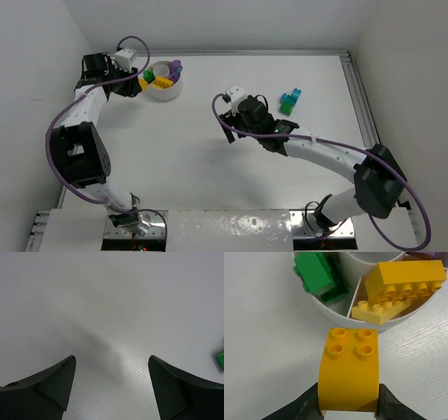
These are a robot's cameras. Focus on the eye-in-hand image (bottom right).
**What would you say the width of the glossy orange-yellow four-stud plastic brick at (348, 368) is, in centimeters? No need to be exact. Number only.**
3

**Compare the depth of the thin pale-yellow plate at (374, 311) and the glossy orange-yellow four-stud plastic brick at (348, 368); which is closer to the camera?**
glossy orange-yellow four-stud plastic brick

**Estimate the camera's range to the long yellow plastic brick at (406, 278). [centimeters] No need to be exact. Number only.**
18

**Please tell me the depth of the green plastic brick at (316, 273) as seen from the camera. [centimeters] No need to be exact. Number only.**
19

